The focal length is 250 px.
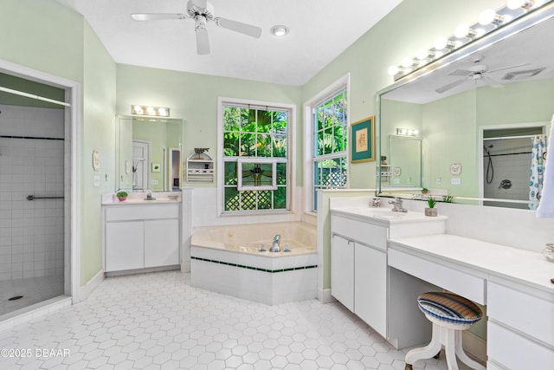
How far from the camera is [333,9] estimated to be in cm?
230

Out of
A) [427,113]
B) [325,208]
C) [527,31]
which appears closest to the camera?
[527,31]

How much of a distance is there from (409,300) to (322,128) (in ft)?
8.70

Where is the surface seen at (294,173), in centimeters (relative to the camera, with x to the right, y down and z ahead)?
(29, -18, 413)

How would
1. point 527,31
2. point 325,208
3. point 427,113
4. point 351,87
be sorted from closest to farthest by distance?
point 527,31 < point 427,113 < point 325,208 < point 351,87

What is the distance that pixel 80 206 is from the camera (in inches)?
97.0

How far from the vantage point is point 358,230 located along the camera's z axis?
6.61ft

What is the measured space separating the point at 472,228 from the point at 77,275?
3335mm

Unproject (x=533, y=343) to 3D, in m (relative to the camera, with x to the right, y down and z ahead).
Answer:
(0.96, 0.59, 0.95)

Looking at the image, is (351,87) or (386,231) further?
(351,87)

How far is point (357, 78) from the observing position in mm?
2799

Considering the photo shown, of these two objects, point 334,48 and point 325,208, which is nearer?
point 325,208

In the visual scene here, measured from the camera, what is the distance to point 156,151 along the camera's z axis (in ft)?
11.5

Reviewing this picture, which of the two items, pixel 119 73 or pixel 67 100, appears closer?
pixel 67 100

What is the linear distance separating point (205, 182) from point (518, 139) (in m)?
3.31

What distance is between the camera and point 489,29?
152 cm

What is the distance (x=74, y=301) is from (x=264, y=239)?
2.18 metres

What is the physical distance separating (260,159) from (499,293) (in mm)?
3329

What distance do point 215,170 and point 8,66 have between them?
2.23m

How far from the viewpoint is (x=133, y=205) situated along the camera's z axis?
123 inches

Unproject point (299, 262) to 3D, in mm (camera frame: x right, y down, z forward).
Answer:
(215, 760, 2482)

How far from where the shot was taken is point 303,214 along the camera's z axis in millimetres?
4105

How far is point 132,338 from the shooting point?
1886mm
